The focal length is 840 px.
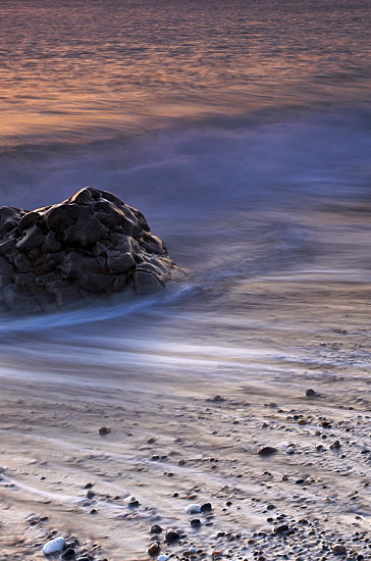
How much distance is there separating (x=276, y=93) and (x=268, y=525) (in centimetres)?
1680

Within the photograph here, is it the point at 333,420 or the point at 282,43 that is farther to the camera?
the point at 282,43

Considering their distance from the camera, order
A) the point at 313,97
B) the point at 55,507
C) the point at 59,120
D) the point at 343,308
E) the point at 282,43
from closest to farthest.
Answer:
the point at 55,507
the point at 343,308
the point at 59,120
the point at 313,97
the point at 282,43

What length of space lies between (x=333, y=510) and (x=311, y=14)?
61.7m

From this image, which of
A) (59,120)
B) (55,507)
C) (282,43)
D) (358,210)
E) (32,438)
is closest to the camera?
(55,507)

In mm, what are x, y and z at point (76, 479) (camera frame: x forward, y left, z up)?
(3427, 429, -785)

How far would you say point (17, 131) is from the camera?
1364 centimetres

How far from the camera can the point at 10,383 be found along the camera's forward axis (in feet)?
15.4

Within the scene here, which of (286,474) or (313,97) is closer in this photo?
(286,474)

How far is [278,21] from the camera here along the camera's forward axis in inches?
1982

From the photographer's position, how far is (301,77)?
842 inches

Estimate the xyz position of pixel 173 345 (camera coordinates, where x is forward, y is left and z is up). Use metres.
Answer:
(5.16, 0.07, -0.39)

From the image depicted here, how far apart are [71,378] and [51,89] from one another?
15.1 m

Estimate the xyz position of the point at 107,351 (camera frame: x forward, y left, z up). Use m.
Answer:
(5.21, 0.48, -0.43)

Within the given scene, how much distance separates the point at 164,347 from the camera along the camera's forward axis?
202 inches

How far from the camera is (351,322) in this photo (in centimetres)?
520

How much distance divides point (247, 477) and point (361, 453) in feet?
1.60

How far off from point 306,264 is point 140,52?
22.9 metres

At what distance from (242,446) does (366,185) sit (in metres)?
8.19

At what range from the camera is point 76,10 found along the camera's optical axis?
71382 mm

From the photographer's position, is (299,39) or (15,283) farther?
(299,39)

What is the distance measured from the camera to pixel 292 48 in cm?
2988

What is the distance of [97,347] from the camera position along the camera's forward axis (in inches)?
209
